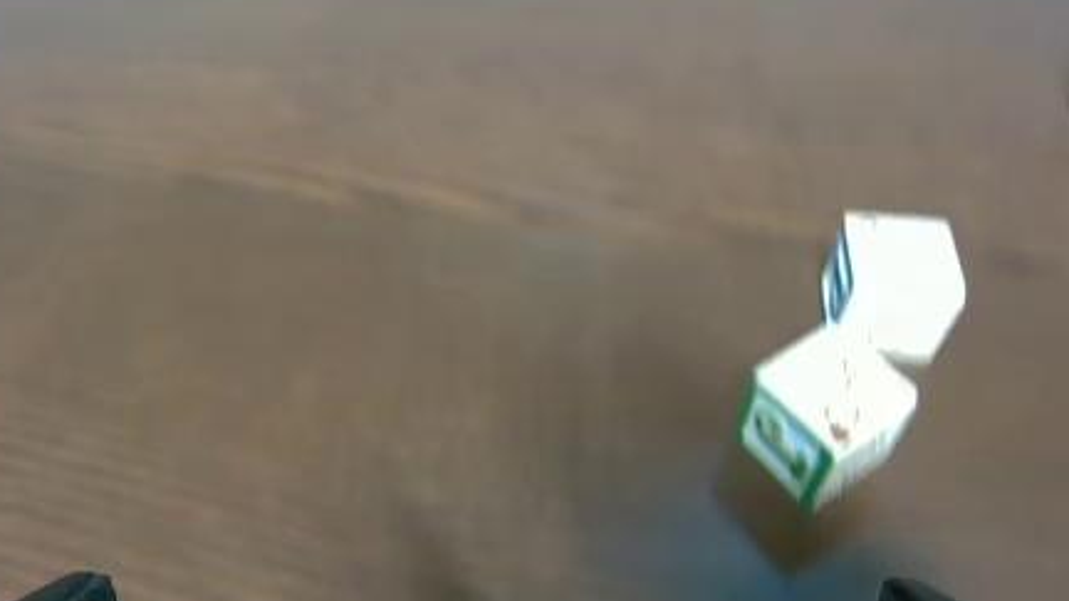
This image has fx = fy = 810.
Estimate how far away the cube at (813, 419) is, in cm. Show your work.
Actual size ≈ 4.1 cm
Opposite edges: (765, 466), (880, 356)
Size in the image = √((880 − 765)² + (466 − 356)²) = 159 px
Depth = focal length × actual size / size in the image = 810 × 4.1 / 159 = 20.9 cm
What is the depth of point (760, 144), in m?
0.316
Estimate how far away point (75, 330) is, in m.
0.271
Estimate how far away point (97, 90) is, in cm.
36.4
